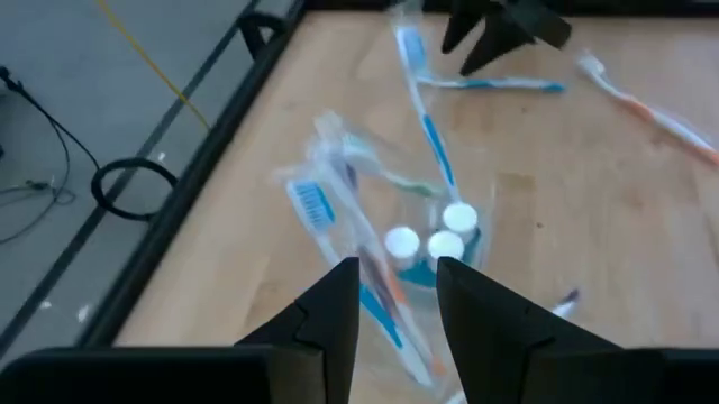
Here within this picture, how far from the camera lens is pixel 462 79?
0.449 metres

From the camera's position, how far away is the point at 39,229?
4.928ft

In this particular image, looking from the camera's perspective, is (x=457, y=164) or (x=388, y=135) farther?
(x=388, y=135)

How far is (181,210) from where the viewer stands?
0.381 m

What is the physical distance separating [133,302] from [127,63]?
230.5 cm

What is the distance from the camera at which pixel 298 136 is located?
0.432 m

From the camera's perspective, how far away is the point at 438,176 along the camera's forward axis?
37.5 centimetres

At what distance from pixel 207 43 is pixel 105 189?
107.8cm

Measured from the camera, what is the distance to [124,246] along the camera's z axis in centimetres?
139.8

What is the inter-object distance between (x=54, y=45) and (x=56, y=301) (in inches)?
74.98

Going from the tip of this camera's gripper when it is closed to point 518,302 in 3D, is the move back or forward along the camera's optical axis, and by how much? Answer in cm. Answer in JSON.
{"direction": "back", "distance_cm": 3.5}

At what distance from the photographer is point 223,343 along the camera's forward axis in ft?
1.017

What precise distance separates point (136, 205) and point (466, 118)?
1511 mm

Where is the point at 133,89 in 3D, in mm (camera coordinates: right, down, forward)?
(-1248, -633, 1961)

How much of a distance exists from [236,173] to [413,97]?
0.228 m

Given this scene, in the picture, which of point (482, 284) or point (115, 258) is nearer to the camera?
point (482, 284)

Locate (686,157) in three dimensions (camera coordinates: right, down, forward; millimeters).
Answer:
(315, -47, 350)

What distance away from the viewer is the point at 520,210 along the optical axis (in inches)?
13.49

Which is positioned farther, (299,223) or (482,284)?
(299,223)

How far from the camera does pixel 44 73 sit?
2147 millimetres

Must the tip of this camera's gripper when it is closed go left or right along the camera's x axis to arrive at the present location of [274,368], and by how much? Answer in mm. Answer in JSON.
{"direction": "left", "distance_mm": 19}

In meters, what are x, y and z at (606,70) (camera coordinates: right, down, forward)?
(0.288, -0.160, 0.426)

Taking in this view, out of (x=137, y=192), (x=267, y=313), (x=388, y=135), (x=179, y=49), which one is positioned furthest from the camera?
(x=179, y=49)

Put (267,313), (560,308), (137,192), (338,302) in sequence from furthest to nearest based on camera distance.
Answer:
1. (137,192)
2. (267,313)
3. (560,308)
4. (338,302)

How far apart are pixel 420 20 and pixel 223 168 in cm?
35.1

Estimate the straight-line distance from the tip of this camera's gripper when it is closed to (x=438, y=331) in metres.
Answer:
0.207

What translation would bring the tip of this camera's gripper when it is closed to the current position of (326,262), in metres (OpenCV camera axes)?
(-0.044, 0.034, 0.230)
